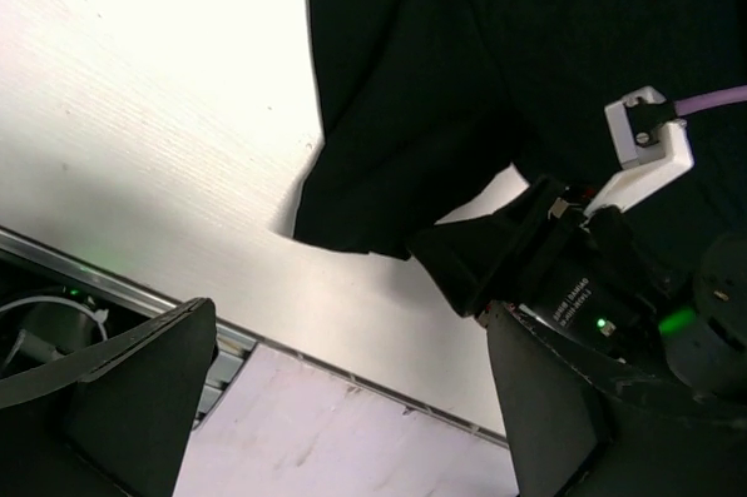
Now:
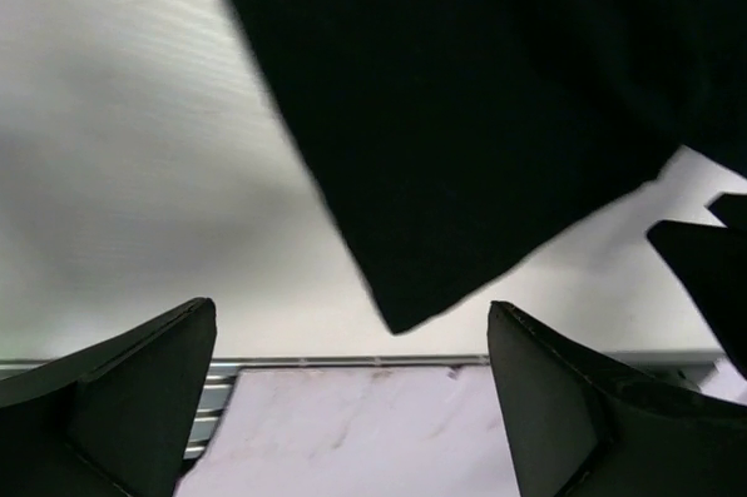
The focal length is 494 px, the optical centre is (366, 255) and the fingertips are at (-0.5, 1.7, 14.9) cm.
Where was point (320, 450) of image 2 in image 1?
[286, 461]
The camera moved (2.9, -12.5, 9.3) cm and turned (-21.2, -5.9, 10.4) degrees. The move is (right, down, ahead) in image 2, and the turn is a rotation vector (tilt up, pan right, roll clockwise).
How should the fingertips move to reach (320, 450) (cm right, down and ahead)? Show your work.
Same point in image 1: (286, 461)
Lens distortion: small
Corrected for the turn = (286, 461) rotated by (21.2, 5.9, -10.4) degrees = (361, 273)
Parallax in y = 273 - 450 = -177 px
Pixels from centre = 273 - 255 = 18 px
Depth = (focal length * move down - pixels from centre * move ahead) / parallax = (494 * (-12.5) - 18 * 9.3) / (-177) = (-6175 - 167.4) / (-177) = -6342.4 / (-177) = 35.8 cm
Right of the camera = (x - centre x) * depth / focal length = (320 - 366) * 35.8 / 494 = -3.3 cm
Down from the camera = (y - centre y) * depth / focal length = (450 - 255) * 35.8 / 494 = 14.1 cm
Offset = (right, down, depth) - fingertips = (-3.3, 14.1, 35.8) - (-0.5, 1.7, 14.9) = (-2.8, 12.4, 20.9) cm
If I closed now, would that point be between the fingertips? no
